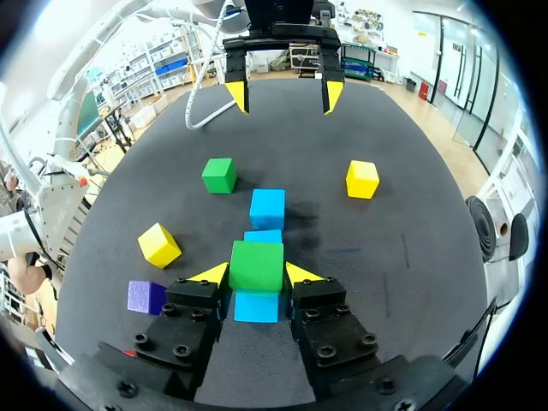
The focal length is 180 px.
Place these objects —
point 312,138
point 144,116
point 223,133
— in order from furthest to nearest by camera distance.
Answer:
point 144,116 → point 223,133 → point 312,138

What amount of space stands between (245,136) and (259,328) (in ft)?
0.865

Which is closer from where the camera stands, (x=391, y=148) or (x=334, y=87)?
(x=334, y=87)

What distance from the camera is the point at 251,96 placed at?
0.392 metres

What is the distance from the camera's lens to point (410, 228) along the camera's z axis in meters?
0.153

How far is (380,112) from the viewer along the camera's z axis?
30.9 centimetres

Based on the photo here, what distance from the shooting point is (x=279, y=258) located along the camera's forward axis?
10.2 cm

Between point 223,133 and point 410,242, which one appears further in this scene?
point 223,133

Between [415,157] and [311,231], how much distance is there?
23.7 cm

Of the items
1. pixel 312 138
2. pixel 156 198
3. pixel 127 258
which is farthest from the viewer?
pixel 312 138

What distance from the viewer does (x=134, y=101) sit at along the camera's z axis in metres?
3.218

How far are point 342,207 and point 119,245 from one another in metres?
0.282

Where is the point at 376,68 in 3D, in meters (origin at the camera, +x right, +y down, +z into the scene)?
(2.538, -2.904, 2.635)

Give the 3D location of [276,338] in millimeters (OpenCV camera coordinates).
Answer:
(12, 113, 114)

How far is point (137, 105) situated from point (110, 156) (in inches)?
80.30

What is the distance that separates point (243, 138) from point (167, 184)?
0.455ft

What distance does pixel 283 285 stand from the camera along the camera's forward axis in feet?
0.319

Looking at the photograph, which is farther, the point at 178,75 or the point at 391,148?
the point at 178,75

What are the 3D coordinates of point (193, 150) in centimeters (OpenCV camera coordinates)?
(-11.3, -8.1, 27.8)

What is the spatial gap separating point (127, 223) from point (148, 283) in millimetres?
129

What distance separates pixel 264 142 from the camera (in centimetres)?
26.6

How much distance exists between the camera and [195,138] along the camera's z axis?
11.86 inches

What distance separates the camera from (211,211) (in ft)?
0.650
